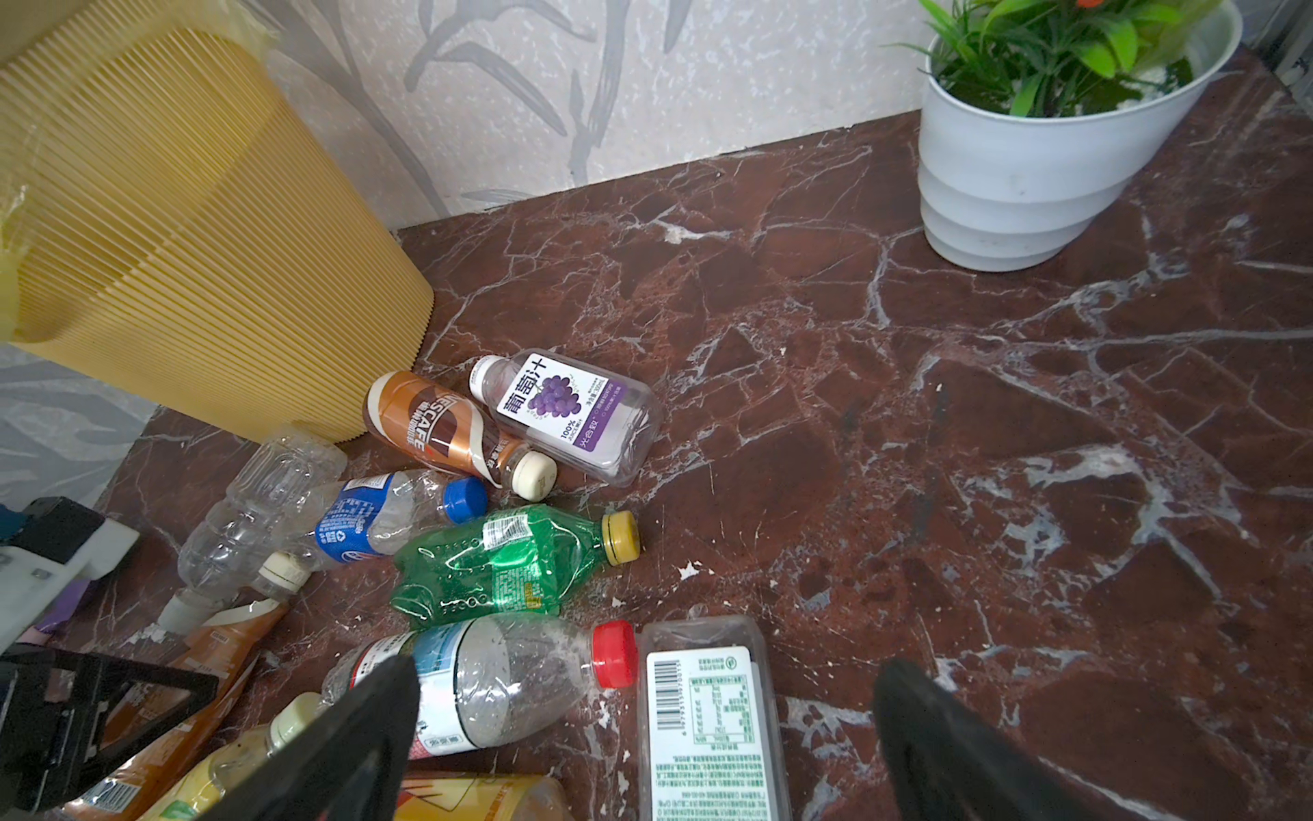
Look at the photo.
**Question:** Once the picture is rotated 180 degrees, which would have the smaller top-origin y pixel value, the white-labelled bottle @ [581, 412] or the crushed green bottle @ [508, 562]?
**Answer:** the crushed green bottle

**Question:** Suppose the wrist-camera picture is spun 180 degrees. Of the crushed green bottle @ [508, 562] or the white-labelled bottle @ [581, 412], which ends up closer to the image's bottom?
**Answer:** the white-labelled bottle

